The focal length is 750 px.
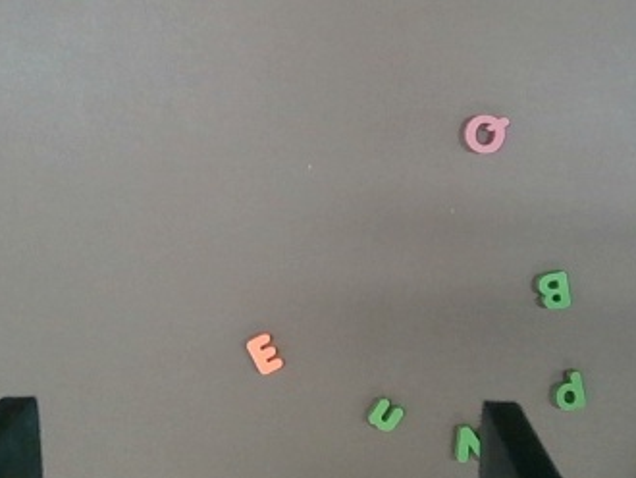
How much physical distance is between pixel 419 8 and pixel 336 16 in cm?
7.0

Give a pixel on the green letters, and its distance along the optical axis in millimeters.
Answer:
(554, 290), 649 millimeters

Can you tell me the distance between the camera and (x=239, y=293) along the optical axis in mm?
636

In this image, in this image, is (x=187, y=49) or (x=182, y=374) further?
(x=182, y=374)

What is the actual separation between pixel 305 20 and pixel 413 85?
10.6 cm

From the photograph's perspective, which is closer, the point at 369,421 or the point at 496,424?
the point at 496,424

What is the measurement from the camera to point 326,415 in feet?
2.154

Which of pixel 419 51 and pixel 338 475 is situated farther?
pixel 338 475

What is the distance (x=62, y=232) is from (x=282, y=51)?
236 millimetres

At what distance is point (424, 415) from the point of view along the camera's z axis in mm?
662

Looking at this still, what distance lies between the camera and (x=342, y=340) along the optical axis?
2.125 ft

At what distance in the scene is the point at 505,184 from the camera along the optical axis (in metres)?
0.637

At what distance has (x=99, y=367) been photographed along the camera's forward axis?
63.7cm

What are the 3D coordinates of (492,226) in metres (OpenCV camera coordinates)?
(0.149, -0.012, 0.642)

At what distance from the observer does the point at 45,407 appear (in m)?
0.639

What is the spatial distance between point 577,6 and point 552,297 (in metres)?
0.249

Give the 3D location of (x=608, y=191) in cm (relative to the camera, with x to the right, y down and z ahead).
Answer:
(25.0, -4.2, 64.4)

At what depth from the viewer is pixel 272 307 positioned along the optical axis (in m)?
0.640
